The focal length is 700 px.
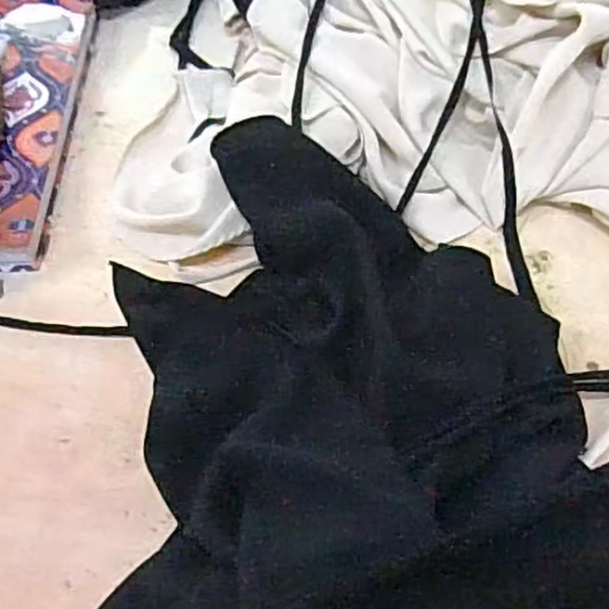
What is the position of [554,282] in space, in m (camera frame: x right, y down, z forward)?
(0.175, -0.012, 0.484)

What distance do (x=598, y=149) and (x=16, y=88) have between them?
0.44 m

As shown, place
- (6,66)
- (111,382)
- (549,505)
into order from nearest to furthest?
1. (549,505)
2. (111,382)
3. (6,66)

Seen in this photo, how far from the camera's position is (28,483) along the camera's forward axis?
15.99 inches

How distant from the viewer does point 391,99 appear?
1.763 feet

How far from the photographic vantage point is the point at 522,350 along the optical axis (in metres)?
0.43

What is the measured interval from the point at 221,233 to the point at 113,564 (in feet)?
0.74

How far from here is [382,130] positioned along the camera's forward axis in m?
0.53

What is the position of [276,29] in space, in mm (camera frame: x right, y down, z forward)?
(-20, -212, 576)

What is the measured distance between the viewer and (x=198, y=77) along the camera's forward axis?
1.977 feet

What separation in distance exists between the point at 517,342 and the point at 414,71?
0.759ft

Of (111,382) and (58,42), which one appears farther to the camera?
(58,42)

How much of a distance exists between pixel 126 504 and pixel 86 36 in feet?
1.39

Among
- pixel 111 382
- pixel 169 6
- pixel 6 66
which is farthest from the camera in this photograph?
pixel 169 6

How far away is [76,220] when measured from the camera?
1.734 ft

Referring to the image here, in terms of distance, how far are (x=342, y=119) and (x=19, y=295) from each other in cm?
26.0

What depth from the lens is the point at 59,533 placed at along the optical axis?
1.281ft

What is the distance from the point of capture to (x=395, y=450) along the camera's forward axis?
1.288 feet

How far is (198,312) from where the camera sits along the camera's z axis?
0.43 metres

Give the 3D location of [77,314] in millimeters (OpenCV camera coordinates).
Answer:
(-148, 10, 472)

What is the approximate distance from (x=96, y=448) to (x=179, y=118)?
285mm

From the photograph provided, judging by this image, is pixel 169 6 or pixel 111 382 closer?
pixel 111 382
